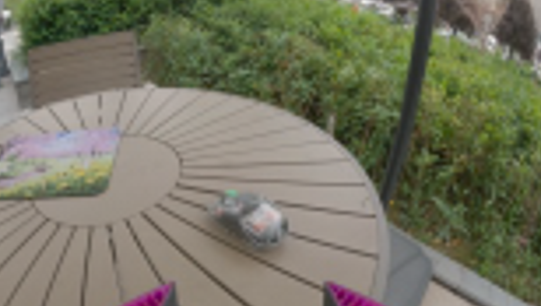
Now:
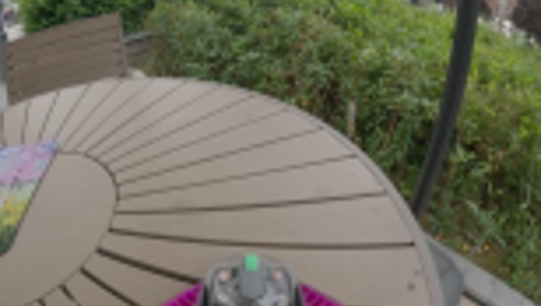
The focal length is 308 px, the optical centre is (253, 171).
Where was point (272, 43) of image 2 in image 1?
[260, 61]
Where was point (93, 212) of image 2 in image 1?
[167, 167]
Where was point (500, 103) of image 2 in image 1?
[467, 114]
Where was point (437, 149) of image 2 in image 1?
[398, 148]
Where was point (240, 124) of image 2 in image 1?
[253, 121]
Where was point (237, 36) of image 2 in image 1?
[227, 54]
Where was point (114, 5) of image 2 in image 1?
[110, 19]
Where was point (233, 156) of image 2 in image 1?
[252, 139]
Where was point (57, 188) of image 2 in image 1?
[133, 155]
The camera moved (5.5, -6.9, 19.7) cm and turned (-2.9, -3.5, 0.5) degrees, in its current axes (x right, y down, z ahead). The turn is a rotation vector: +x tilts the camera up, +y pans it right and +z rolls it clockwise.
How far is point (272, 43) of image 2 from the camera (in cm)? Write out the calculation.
Same point in image 1: (260, 61)
Lens distortion: too large to triangulate
Estimated depth: about 207.6 cm
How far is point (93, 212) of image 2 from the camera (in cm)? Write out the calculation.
Same point in image 1: (167, 167)
Lens distortion: too large to triangulate
Estimated depth: about 27.6 cm
